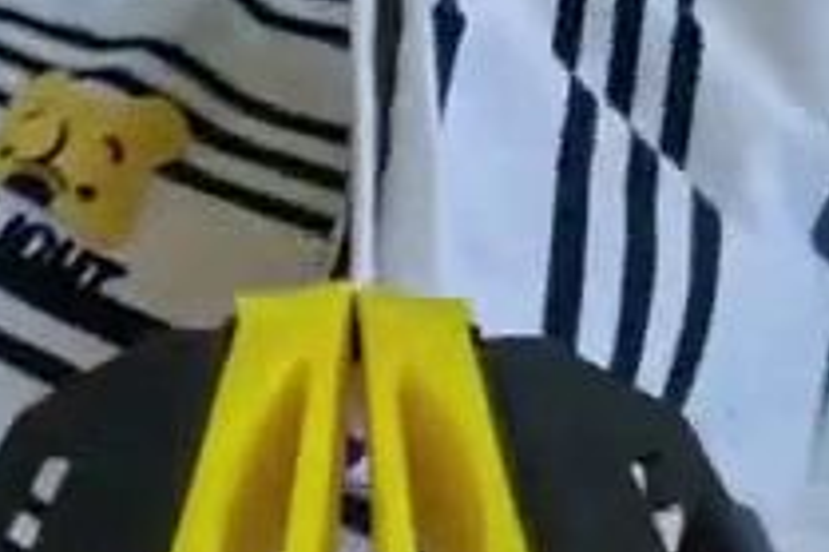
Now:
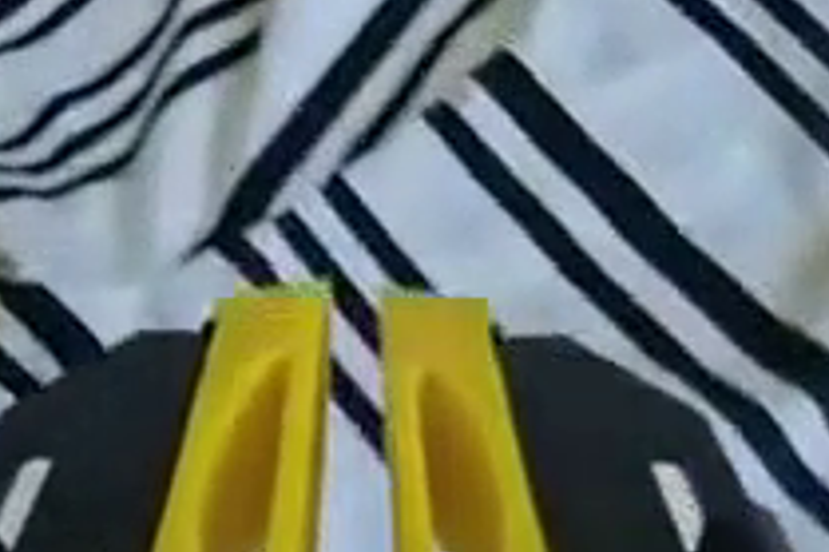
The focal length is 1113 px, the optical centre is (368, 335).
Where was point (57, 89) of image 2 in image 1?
out of view
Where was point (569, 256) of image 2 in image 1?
out of view
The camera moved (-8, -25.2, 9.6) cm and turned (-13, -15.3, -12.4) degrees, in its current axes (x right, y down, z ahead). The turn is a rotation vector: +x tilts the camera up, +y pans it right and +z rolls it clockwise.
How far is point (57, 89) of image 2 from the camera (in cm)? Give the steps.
In image 1: out of view, so can't triangulate
Depth by eye ≈ 31.6 cm
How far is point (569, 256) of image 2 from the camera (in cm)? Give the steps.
In image 1: out of view, so can't triangulate
Depth by eye ≈ 26.5 cm
